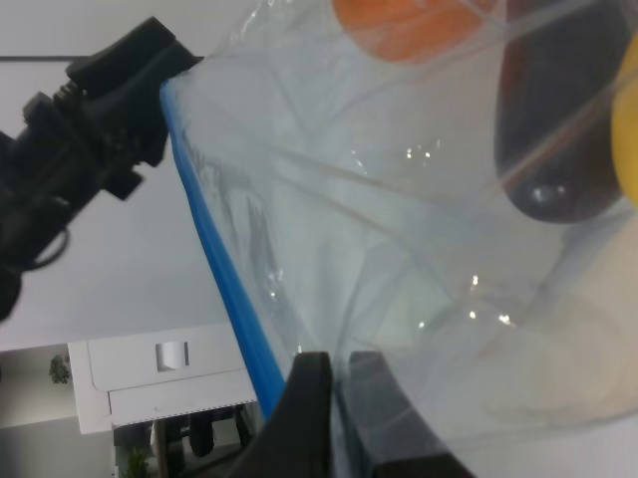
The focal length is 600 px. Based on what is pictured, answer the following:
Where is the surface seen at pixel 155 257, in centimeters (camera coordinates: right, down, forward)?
(-22.3, 2.0, 83.2)

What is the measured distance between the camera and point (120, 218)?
79.4 centimetres

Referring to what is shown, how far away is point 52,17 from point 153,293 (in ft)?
1.23

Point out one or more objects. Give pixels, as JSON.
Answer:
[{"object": "strip", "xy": [223, 268]}]

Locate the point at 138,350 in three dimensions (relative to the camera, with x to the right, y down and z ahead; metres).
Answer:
(-0.491, 0.295, 1.661)

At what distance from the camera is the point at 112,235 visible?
80.2cm

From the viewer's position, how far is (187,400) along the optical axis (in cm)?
170.8

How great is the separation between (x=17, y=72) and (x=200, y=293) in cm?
37.1

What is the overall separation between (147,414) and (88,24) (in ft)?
3.99

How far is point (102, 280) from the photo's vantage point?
829 millimetres

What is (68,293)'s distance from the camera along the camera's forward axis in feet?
2.71

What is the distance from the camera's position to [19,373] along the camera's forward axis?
2100 millimetres

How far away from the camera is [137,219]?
2.624 feet

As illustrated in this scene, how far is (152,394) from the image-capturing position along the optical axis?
1.67 metres

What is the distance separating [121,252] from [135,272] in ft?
0.12
